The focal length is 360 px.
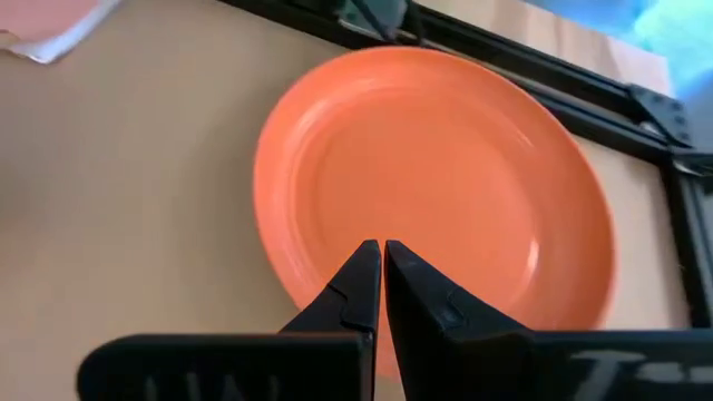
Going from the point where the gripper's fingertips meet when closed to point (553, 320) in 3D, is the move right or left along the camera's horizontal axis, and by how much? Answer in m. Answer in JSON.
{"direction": "right", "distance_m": 0.121}

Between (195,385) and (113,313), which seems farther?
(113,313)

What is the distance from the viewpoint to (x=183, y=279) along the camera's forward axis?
8.52 inches

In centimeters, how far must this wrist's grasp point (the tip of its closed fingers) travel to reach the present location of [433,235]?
15.5

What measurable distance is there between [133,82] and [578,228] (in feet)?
1.16

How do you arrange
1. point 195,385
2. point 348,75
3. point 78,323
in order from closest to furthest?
point 195,385 < point 78,323 < point 348,75

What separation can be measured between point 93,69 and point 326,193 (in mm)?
200

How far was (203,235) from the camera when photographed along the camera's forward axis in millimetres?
230

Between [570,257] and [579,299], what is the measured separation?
0.03 m

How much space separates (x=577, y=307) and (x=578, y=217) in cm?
7.1

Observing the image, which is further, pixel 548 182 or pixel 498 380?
pixel 548 182

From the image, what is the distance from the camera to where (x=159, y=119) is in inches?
10.29

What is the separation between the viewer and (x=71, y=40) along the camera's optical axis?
10.61 inches

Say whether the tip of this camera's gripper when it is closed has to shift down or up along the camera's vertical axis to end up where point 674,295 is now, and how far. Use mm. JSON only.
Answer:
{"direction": "down", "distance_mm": 59}

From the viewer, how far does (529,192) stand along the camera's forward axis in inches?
11.50

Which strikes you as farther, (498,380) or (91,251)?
(91,251)

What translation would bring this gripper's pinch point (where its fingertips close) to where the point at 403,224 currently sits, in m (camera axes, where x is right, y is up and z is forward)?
(0.023, 0.002, 0.147)

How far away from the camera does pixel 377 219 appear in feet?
0.83

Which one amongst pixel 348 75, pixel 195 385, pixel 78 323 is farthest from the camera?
pixel 348 75

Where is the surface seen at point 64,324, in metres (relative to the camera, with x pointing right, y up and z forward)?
(-0.158, -0.067, 0.193)

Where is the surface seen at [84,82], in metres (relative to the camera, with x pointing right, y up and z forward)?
(-0.199, 0.087, 0.262)

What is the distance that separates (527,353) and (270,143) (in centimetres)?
22.4

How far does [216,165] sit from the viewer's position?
255mm

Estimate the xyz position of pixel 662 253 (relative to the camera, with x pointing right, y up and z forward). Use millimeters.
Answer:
(267, -45, 312)

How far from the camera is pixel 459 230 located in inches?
10.40

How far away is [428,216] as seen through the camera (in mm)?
263

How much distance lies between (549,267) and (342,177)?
16.5 centimetres
